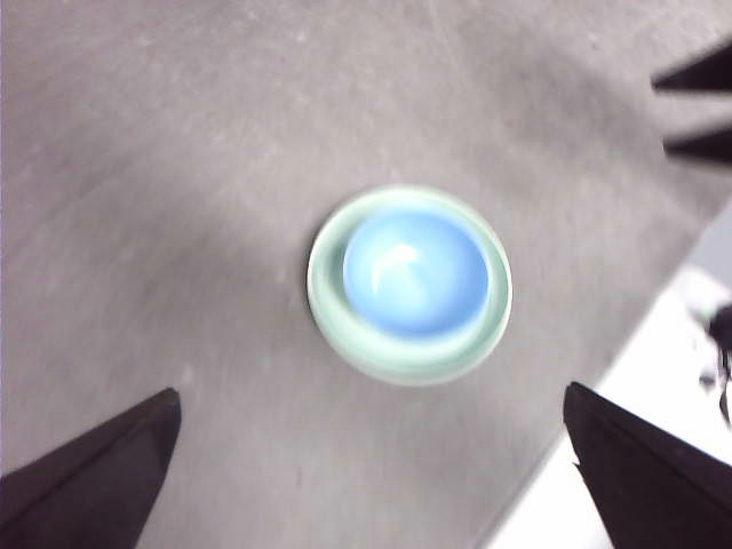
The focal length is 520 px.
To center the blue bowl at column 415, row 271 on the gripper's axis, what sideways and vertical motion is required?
Right 41 mm, down 110 mm.
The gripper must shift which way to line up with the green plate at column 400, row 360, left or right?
Right.
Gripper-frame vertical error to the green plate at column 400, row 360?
Down 176 mm.
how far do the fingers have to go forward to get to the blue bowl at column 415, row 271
391 mm.
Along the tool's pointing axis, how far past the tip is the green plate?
325 mm.
